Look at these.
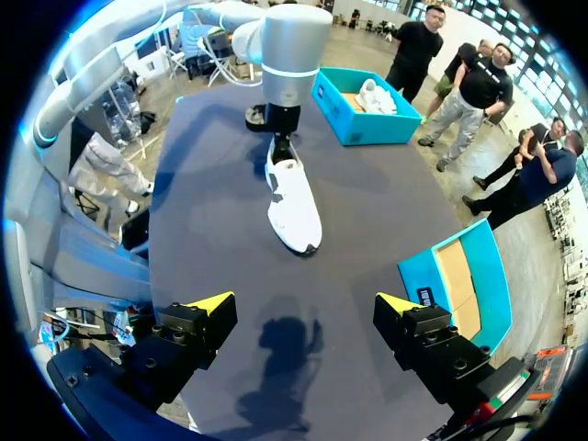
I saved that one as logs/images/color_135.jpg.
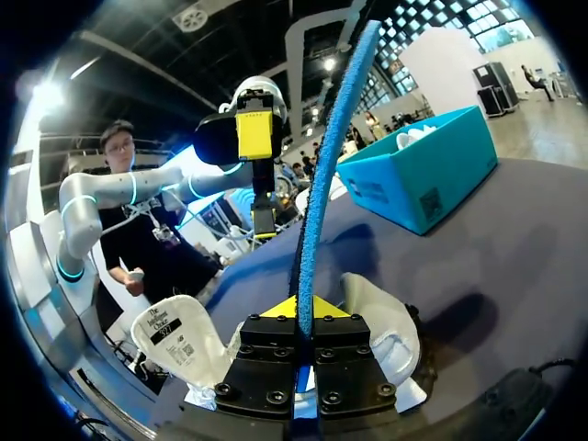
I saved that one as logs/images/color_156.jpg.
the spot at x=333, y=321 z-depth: 83 mm
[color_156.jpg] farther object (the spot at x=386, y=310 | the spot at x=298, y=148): the spot at x=298, y=148
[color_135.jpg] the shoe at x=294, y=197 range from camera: 406 mm
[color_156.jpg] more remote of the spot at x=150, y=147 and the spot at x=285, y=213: the spot at x=150, y=147
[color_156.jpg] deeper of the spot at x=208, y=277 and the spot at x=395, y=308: the spot at x=208, y=277
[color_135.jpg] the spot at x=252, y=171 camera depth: 524 mm
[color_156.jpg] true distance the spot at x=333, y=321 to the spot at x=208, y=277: 936 mm
